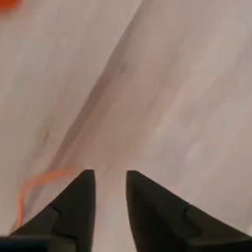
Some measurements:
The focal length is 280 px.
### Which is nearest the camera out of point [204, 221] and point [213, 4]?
Point [204, 221] is closer.

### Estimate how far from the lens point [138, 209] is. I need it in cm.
Looks like 8.7 cm.

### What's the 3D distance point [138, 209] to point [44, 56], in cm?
I'd say 10.4 cm.

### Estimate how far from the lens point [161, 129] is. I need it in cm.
Approximately 17.2 cm.

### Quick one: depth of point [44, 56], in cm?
I'd say 15.2 cm.

